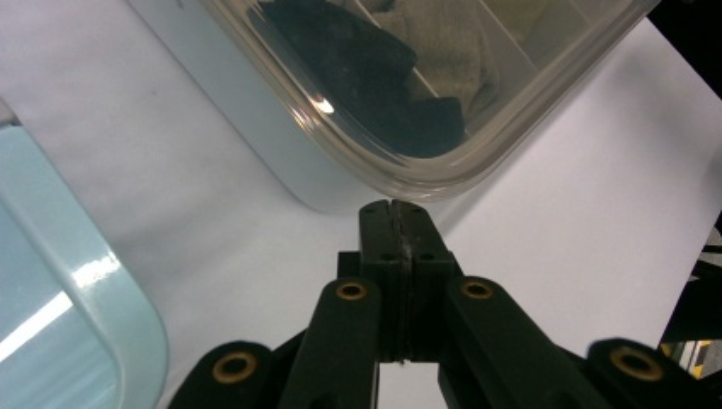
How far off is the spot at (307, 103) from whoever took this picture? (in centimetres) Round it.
Roughly 10 centimetres from the viewpoint.
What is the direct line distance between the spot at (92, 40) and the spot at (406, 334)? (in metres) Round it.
0.19 metres or so.
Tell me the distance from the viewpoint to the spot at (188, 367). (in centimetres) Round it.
It's roughly 15 centimetres from the lens.
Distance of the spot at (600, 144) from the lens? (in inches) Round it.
10 inches or so.
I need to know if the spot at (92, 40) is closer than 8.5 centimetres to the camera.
No.
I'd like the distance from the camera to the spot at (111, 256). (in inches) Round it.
That's 3 inches.
